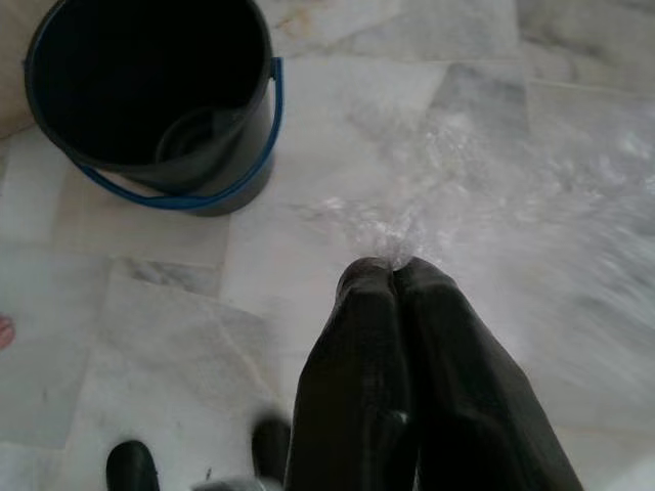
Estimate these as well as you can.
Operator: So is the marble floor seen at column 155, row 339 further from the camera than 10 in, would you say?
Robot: yes
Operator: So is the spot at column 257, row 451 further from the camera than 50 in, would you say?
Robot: no
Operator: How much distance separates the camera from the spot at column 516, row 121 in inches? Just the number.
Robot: 30.0
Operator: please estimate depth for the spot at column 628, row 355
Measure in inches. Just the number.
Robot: 27.3
